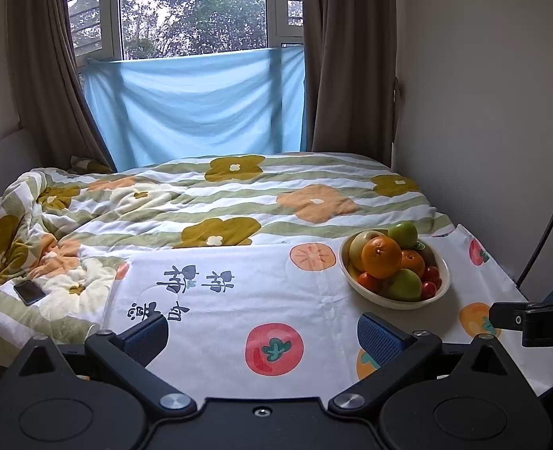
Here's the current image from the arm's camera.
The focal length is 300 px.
the dark phone located at <29, 292> camera range ... 66.8 centimeters
viewer distance to pixel <173, 359> ... 34.5 centimeters
range the dark phone located at <29, 292> to pixel <449, 181> ... 168.8 centimeters
viewer distance to pixel <314, 41> ... 138.6 centimeters
distance pixel <173, 359> to pixel <333, 55> ... 156.6 centimeters
estimated 3D distance, pixel <448, 40> to pixel <314, 41> ... 72.3 centimeters
distance from pixel <294, 279> to pixel <403, 133> ... 136.1 centimeters
